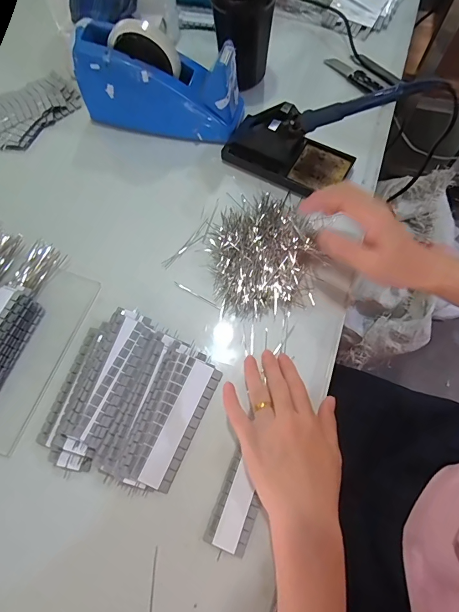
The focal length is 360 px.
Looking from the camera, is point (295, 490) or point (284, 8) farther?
point (284, 8)

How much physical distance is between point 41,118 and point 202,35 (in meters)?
0.285

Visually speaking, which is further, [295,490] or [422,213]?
[422,213]

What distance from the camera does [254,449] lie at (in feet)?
1.036

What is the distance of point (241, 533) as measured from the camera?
0.335 metres

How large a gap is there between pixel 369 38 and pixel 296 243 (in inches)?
15.48

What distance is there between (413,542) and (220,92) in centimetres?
54.3

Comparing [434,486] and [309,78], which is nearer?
[434,486]

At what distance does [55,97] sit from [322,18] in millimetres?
437

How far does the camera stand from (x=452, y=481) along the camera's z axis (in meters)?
0.391

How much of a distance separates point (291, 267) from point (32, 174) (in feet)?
1.219

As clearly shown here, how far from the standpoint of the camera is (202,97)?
45.7 centimetres

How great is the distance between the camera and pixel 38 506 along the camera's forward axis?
56.1 cm

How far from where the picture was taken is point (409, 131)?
107.0 cm

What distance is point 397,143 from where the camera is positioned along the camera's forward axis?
111.1cm

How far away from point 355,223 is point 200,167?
234 millimetres

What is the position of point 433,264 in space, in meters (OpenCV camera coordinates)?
(0.204, -0.041, 0.365)

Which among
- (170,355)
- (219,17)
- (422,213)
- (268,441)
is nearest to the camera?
(268,441)

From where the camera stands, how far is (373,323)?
2.694ft

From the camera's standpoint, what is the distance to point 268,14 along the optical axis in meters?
0.451

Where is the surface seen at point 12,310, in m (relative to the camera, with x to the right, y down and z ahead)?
(-0.230, 0.005, 0.385)

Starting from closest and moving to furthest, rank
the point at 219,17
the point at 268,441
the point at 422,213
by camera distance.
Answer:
the point at 268,441 → the point at 219,17 → the point at 422,213

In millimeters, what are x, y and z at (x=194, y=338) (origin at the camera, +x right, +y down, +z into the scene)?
(-39, 36, 401)
